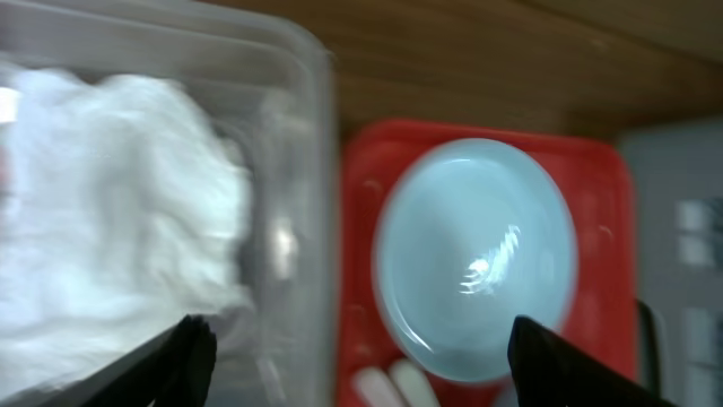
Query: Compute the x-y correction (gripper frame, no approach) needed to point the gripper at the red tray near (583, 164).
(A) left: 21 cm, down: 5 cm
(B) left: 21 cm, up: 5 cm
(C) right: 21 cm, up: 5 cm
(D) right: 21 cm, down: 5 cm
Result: D
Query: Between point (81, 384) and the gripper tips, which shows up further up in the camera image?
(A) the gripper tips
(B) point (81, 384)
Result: A
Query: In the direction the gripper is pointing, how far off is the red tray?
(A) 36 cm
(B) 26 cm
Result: B
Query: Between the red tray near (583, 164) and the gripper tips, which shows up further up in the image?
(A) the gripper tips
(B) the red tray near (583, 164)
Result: B
